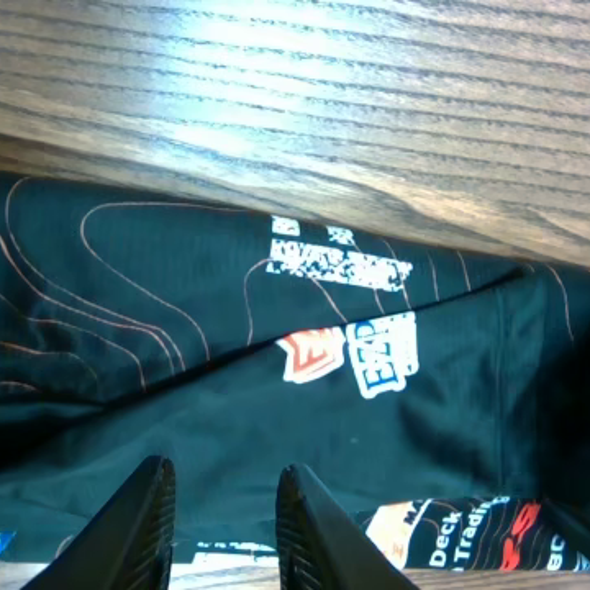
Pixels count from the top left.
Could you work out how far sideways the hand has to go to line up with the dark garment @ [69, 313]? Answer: Left 50 millimetres.
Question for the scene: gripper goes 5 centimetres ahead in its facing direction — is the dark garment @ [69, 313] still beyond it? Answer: Yes.
